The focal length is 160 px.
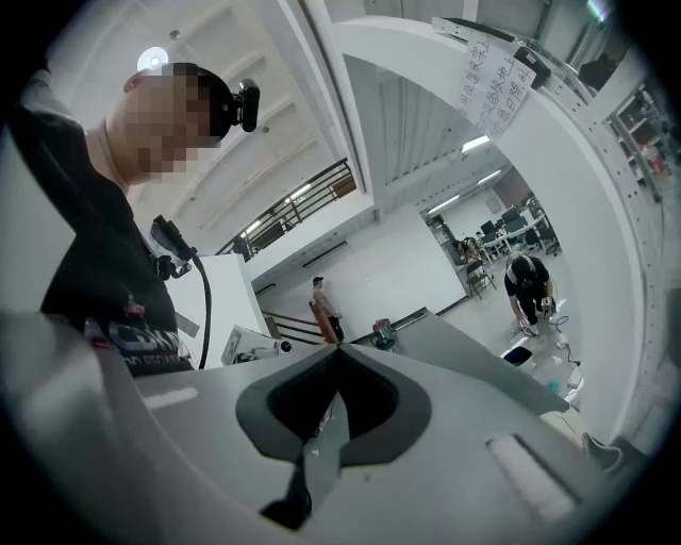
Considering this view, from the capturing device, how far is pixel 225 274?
4.681ft

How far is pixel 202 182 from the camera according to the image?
10.449ft

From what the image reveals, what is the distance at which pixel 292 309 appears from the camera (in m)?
4.025

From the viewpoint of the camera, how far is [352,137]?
66.85 inches

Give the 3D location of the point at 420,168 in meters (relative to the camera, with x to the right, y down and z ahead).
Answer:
(1.655, -1.992, 2.852)

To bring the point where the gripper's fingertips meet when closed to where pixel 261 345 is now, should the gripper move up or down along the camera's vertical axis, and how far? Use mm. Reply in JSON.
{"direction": "down", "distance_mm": 66}

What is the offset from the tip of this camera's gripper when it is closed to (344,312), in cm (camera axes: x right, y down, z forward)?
(7.7, 112.7, 372.3)

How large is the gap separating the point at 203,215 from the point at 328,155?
393.3 cm

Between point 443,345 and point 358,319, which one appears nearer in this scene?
point 443,345

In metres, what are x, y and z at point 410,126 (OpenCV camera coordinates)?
(0.957, -1.922, 1.714)

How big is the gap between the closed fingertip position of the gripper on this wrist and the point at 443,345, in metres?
2.428

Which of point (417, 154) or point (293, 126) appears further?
point (293, 126)

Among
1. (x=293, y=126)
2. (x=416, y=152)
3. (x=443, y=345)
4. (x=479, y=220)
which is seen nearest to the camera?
(x=443, y=345)

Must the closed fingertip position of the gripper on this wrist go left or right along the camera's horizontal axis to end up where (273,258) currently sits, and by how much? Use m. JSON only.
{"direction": "left", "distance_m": 1.453}

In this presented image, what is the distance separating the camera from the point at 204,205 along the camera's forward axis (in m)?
3.589

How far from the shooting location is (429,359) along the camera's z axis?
5.574 ft

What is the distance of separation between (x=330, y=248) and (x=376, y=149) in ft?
8.429

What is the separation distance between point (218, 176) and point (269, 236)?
2280 mm

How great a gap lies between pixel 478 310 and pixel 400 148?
3341 mm

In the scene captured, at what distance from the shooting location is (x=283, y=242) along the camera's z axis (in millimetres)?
3299

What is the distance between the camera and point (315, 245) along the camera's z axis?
339.4 centimetres

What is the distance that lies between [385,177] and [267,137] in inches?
125.65

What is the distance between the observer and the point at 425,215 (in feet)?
14.156

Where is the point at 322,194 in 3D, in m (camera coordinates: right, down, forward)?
(-0.414, -1.577, 3.424)

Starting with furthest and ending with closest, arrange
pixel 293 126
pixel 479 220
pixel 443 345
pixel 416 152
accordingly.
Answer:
1. pixel 479 220
2. pixel 293 126
3. pixel 416 152
4. pixel 443 345

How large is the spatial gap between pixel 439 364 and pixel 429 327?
1.220 meters

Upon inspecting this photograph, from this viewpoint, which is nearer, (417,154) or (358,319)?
(417,154)
